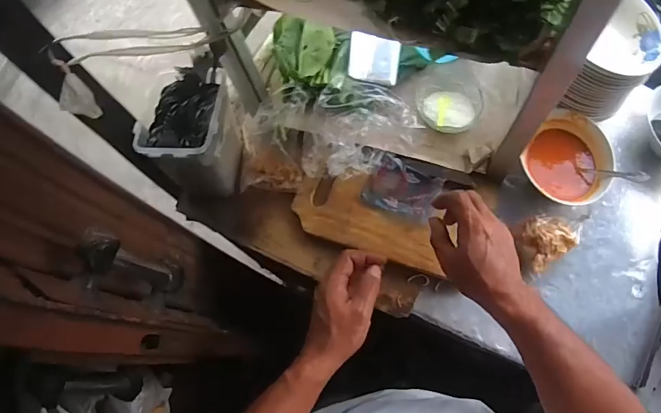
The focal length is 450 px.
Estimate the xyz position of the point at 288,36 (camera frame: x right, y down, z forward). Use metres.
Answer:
(-0.066, -0.259, 0.650)

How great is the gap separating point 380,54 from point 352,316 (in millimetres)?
389

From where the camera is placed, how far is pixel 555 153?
0.62 meters

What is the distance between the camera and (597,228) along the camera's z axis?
60.6 centimetres

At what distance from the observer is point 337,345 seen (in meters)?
0.46

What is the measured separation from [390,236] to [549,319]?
0.26 metres

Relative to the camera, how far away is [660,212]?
598 millimetres

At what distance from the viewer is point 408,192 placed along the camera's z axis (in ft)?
2.05

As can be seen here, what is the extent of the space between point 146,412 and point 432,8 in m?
0.63

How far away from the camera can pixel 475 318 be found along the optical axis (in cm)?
59.3

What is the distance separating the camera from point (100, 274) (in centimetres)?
35.4

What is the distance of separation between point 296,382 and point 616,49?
61.4 centimetres

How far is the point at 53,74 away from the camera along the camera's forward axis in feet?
1.22

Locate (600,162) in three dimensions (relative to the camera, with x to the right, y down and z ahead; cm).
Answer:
(40.1, -6.9, 58.2)

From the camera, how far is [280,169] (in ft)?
2.19

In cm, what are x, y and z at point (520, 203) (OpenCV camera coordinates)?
(30.0, -0.6, 67.0)
